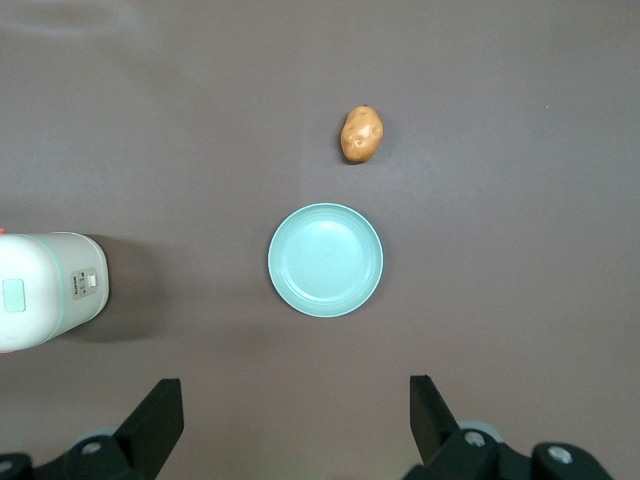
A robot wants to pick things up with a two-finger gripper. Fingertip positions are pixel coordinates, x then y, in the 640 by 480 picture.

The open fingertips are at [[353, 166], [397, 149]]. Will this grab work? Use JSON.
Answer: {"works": false, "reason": "slips"}

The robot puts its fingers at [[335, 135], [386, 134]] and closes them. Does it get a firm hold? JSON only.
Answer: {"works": true}

